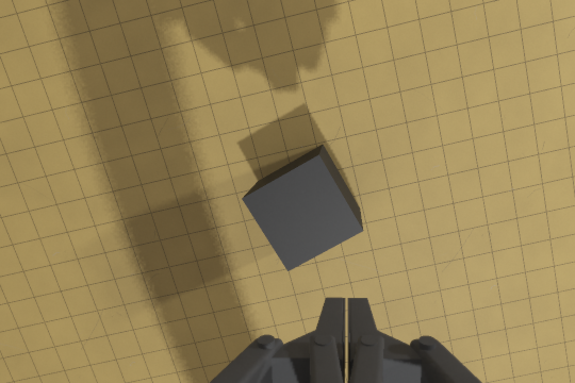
Is the block leftwards compared to the claw?
Answer: Yes
What left/right and up/down correction puts the surface at (x=412, y=150) dead ahead of the jaws? Measure in inches.
Answer: 1.7 inches to the right, 1.3 inches up
how much distance between gripper fingers and the surface at (x=519, y=349)
Measure in inches.
Answer: 8.9 inches
In the approach direction, what's the distance between the fingertips and the block? Measure in inches.
Answer: 4.1 inches
How much further along its pointing direction must the tool tip go to reach the level of the surface at (x=312, y=88)? Measure in inches.
Answer: 6.1 inches
Before approaching the surface at (x=312, y=88), how far must I move horizontally and vertically to be lined up? Measure in inches.
Answer: 0.9 inches to the left, 2.8 inches up
how far ahead of the gripper tips is the surface at (x=412, y=150) along its axis
Measure in inches.
Answer: 6.1 inches
